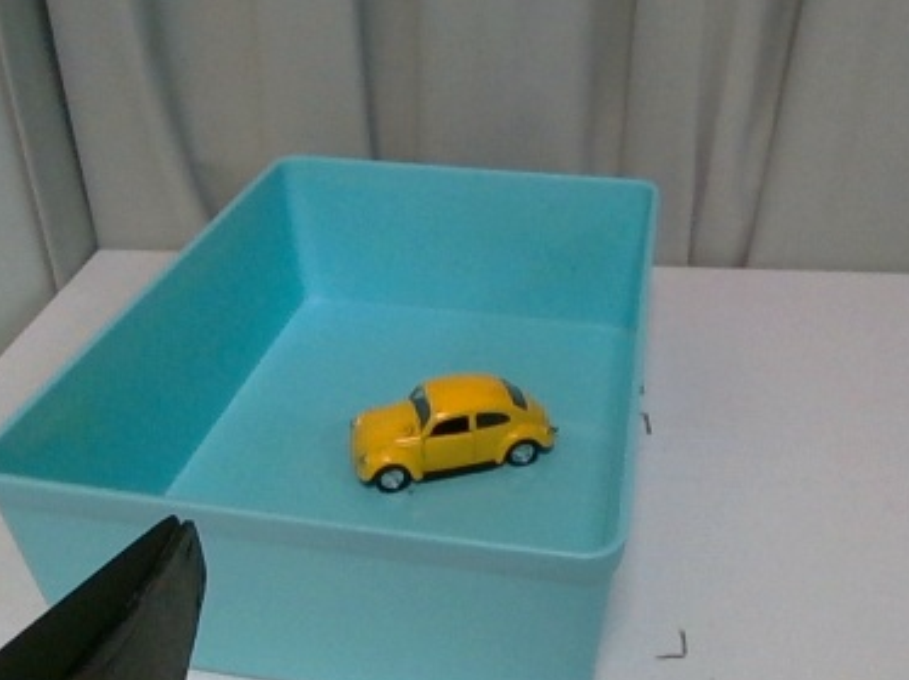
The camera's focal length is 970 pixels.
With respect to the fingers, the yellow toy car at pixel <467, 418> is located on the left.
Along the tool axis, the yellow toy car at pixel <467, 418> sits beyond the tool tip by twelve inches.
